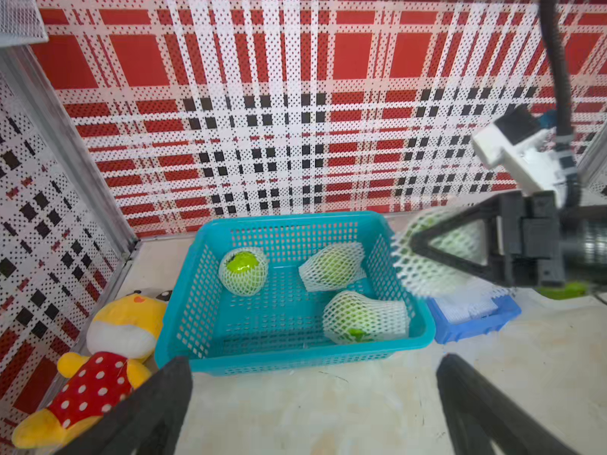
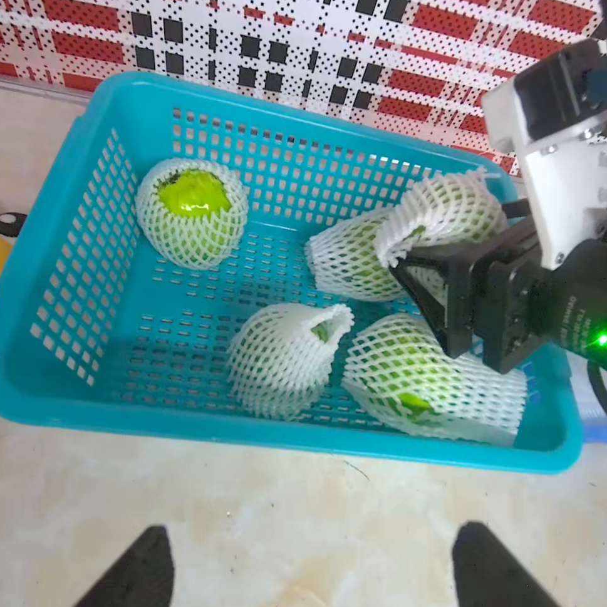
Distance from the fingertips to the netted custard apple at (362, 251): 11 inches.
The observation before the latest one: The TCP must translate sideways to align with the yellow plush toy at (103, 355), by 11 inches to the left.
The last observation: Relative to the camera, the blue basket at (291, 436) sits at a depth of 9 inches.
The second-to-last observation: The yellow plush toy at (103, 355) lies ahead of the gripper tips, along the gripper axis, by 7 inches.
